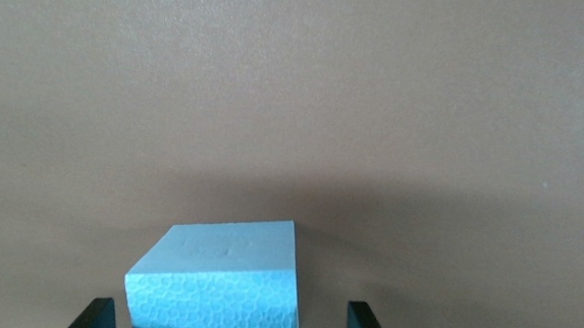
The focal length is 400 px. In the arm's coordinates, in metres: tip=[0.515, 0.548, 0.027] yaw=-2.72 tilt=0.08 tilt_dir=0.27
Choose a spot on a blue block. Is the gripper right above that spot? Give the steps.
Blue block: pixel (211, 293)
Spot straight below the gripper: (234, 309)
Gap right in the picture ≈ -0.003 m
Gap up in the picture ≈ 0.021 m
Picture right, in the arm's axes = (cos(yaw), sin(yaw)) = (cos(-2.72), sin(-2.72)) = (-0.912, -0.409)
Picture up, in the arm's axes = (-sin(yaw), cos(yaw)) = (0.409, -0.912)
Move = gap right · picture right + gap up · picture up = -0.003 · (-0.912, -0.409) + 0.021 · (0.409, -0.912) = (0.011, -0.018) m
New position = tip + move = (0.515, 0.548) + (0.011, -0.018) = (0.526, 0.530) m
Distance to move = √(0.011² + (-0.018)²) = 0.021 m
Lined up (within 0.02 m)? 0.021 ≥ 0.02, so no
